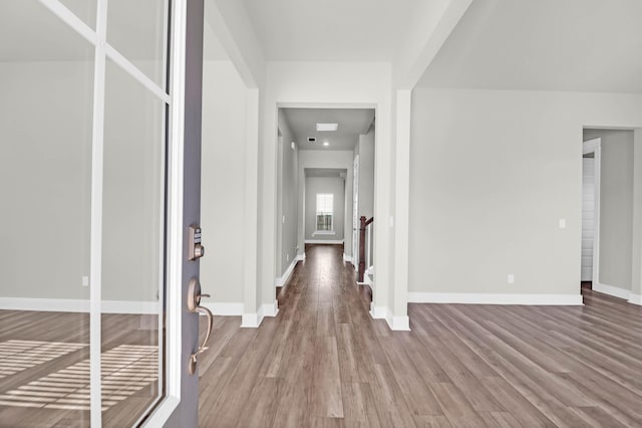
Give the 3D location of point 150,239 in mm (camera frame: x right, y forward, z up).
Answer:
(-410, 835, -62)

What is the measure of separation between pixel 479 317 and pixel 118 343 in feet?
13.0

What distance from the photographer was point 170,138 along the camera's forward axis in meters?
0.88

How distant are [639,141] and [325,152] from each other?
19.9ft

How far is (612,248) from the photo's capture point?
16.8 ft

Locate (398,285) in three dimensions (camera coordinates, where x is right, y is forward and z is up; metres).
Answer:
(0.79, 3.51, -0.73)

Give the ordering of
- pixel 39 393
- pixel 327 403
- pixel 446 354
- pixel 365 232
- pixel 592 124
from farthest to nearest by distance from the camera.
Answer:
pixel 365 232 → pixel 592 124 → pixel 446 354 → pixel 327 403 → pixel 39 393

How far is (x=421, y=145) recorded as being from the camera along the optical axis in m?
4.59

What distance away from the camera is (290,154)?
6652 millimetres

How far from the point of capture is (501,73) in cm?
410

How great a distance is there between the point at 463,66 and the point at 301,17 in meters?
2.01

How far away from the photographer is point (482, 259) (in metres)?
4.57

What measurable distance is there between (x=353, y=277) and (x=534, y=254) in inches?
113

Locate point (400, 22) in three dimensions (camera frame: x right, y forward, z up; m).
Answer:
(0.71, 3.07, 1.69)

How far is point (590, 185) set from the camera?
596 cm

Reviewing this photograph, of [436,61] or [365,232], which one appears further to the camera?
[365,232]

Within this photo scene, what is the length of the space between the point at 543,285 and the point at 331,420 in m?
3.91

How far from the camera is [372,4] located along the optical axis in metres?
2.83

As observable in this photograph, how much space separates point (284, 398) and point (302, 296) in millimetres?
2649

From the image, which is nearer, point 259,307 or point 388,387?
point 388,387

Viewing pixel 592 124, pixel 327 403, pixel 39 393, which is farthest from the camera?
pixel 592 124

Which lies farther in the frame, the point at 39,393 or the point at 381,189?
the point at 381,189

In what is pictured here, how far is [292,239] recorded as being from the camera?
7.18 meters
